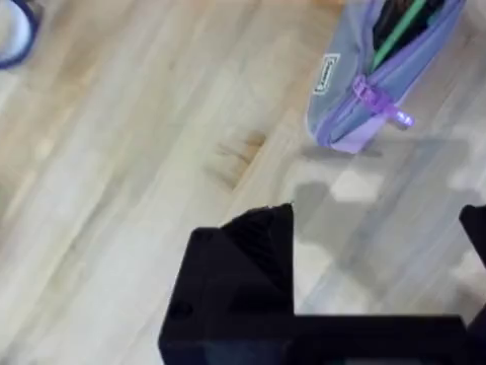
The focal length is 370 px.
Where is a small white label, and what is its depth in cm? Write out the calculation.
Position in the image: (331, 57)
Opposite edges: (318, 94), (332, 54)
Span in the image = sqrt((332 - 318)^2 + (94 - 54)^2) = 42 px
Real span: about 3.9 cm
Distance = focal length * real span / span in the image = 370 * 3.9 / 42 = 34.4 cm
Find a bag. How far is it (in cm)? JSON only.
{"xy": [358, 94], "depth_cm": 30.3}
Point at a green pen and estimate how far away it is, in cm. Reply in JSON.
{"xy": [390, 41], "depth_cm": 34.0}
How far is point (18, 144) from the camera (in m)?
0.47
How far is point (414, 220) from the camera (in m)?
0.39
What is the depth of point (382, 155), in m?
0.39
